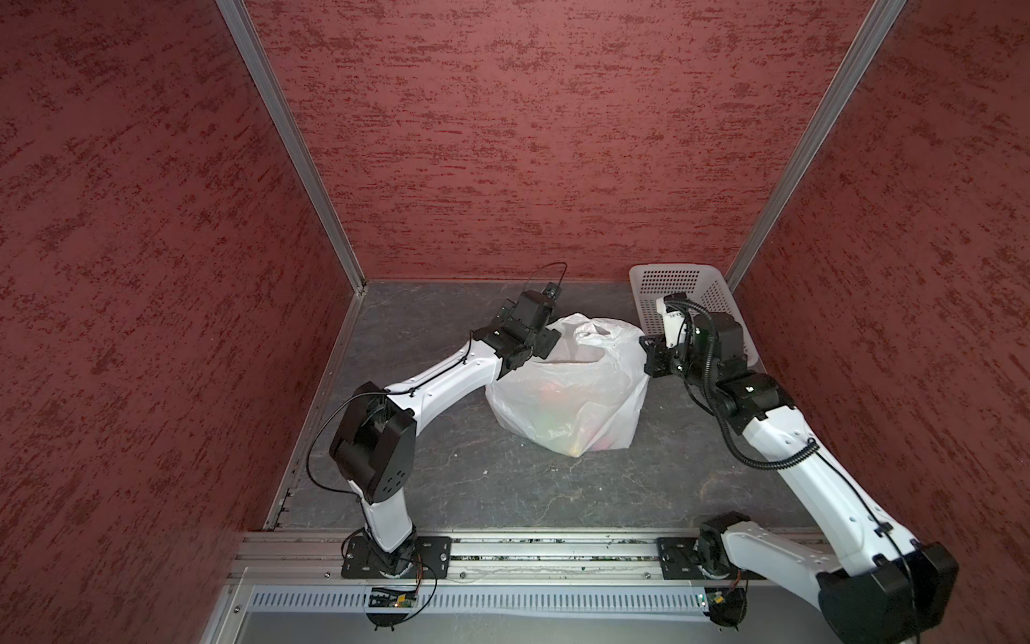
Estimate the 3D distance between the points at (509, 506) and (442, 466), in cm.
17.4
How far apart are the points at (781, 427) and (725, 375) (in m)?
0.10
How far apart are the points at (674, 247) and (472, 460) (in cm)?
83.4
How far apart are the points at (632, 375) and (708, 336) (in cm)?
28.6
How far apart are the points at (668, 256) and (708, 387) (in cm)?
72.0
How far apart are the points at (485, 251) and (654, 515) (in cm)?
81.9
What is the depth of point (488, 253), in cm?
118.6
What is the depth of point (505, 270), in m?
1.25
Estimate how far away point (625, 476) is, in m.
0.86
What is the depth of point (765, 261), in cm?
111.4
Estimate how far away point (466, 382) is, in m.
0.56
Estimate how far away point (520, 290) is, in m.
1.22
